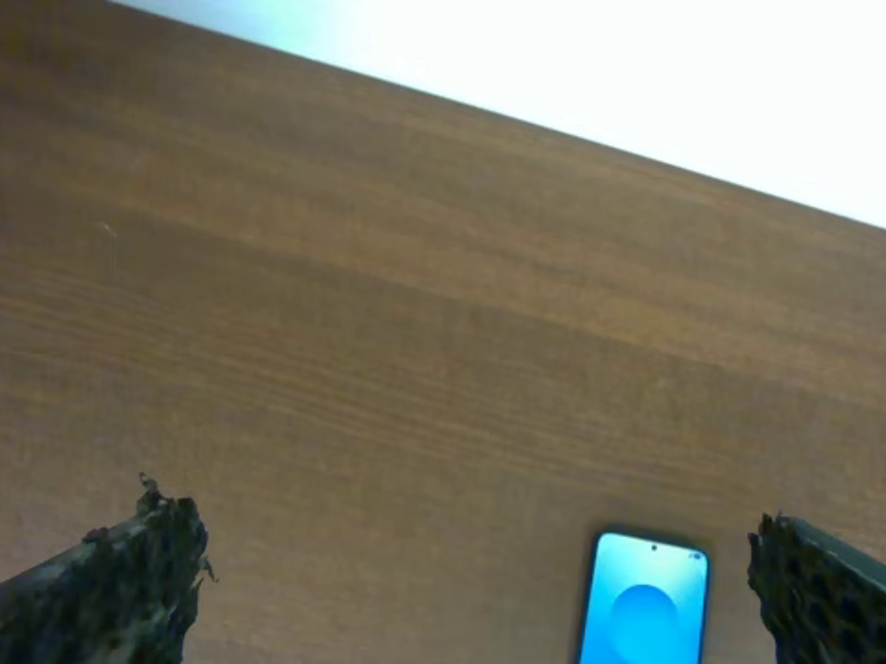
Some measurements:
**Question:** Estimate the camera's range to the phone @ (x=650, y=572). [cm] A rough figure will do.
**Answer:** 37

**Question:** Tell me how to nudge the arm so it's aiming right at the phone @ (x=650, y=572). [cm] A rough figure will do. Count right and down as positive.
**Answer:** [+10, +23]

